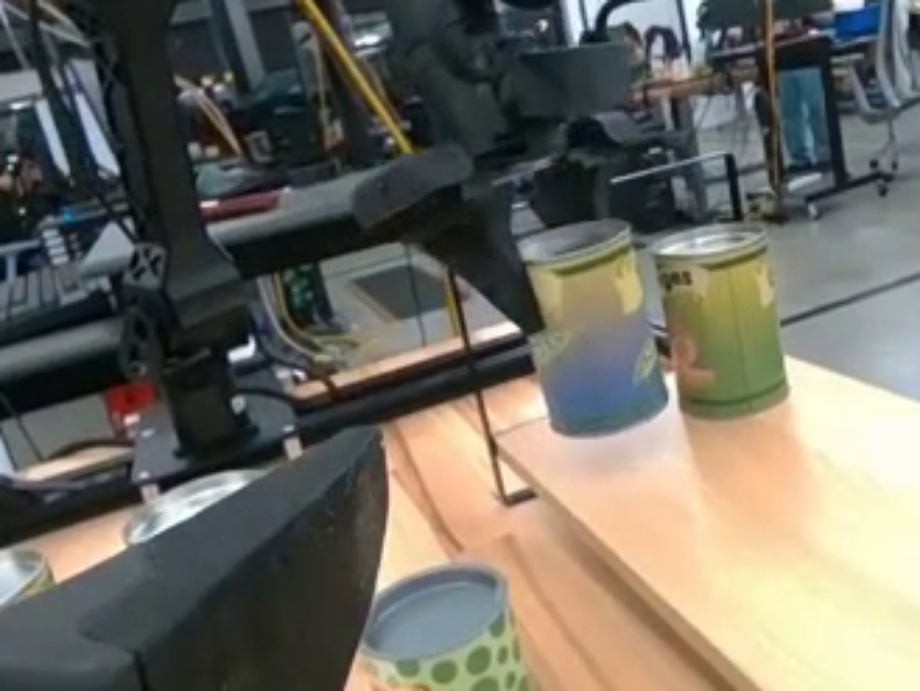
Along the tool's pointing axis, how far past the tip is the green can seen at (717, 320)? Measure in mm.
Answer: 377
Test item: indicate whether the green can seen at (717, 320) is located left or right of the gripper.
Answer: right
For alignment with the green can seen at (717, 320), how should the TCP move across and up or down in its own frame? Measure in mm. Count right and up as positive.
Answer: [58, -132]
